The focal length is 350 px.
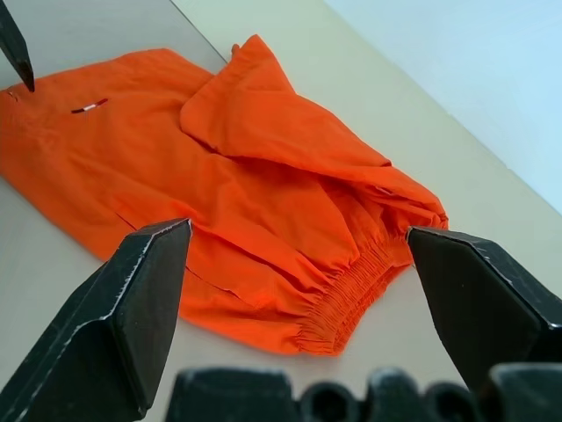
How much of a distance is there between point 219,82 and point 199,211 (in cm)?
17.6

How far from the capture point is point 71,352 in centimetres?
5.3

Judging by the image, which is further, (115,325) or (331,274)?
(331,274)

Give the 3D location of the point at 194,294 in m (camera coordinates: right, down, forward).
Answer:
(-0.060, 0.062, 0.255)

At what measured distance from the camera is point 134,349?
2.46 inches

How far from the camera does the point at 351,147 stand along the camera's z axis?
353 millimetres

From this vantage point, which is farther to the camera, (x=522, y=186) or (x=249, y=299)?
(x=522, y=186)

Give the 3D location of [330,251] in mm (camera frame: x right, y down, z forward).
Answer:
(48, 38, 316)

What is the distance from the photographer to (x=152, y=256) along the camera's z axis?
0.071 meters

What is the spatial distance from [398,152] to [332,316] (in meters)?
0.290

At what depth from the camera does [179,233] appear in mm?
93

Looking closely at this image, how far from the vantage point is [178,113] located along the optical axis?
375mm

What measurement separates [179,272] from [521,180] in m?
0.619

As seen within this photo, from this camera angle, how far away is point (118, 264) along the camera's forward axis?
6.7cm

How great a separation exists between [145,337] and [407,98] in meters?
0.591

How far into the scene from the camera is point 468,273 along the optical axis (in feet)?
0.240

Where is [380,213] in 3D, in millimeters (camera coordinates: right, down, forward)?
(105, 3, 356)

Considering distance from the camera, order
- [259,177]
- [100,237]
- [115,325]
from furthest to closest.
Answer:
[259,177]
[100,237]
[115,325]

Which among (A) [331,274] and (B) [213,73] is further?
(B) [213,73]

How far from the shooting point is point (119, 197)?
0.287 meters

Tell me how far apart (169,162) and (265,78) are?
0.149m

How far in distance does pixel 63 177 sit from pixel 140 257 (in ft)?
0.848

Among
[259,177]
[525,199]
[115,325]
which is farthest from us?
[525,199]
